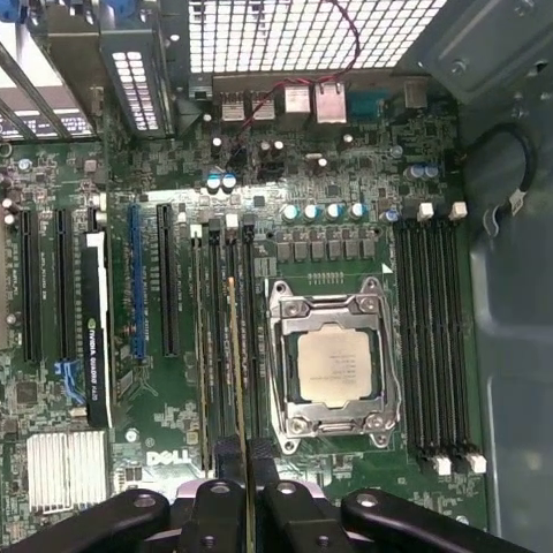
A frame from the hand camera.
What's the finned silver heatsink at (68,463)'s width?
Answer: 4.4 cm, roughly.
